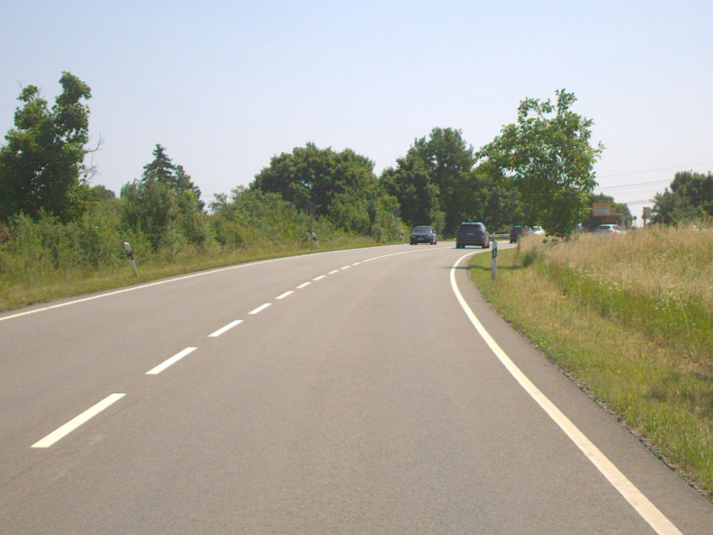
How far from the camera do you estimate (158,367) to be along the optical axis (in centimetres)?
1838

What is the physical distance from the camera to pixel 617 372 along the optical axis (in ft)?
60.0

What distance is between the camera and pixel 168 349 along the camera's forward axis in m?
20.9

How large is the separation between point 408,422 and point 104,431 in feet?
7.48

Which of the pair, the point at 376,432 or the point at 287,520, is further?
the point at 376,432

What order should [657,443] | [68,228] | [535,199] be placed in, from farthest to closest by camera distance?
[535,199], [68,228], [657,443]

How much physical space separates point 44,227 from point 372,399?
33.8 meters

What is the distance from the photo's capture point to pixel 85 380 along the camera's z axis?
1688 cm

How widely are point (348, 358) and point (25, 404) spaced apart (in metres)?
5.70

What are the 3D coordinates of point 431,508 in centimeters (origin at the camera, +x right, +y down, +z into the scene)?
(39, 126, 954)

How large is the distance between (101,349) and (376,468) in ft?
33.0

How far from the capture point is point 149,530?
347 inches

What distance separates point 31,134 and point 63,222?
4930 millimetres

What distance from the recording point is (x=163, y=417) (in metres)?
13.7

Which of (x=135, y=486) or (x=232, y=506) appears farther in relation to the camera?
(x=135, y=486)

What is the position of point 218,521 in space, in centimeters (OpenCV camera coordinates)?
(-69, 126, 905)

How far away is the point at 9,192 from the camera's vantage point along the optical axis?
182ft

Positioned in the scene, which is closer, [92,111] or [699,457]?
[699,457]

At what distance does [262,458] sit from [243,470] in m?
0.56

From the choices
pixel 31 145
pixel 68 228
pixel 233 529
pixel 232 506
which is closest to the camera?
pixel 233 529

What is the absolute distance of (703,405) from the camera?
49.2 ft

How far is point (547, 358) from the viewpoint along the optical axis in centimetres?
1998

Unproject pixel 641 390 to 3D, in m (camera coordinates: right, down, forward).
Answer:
(2.54, 1.09, 16.13)
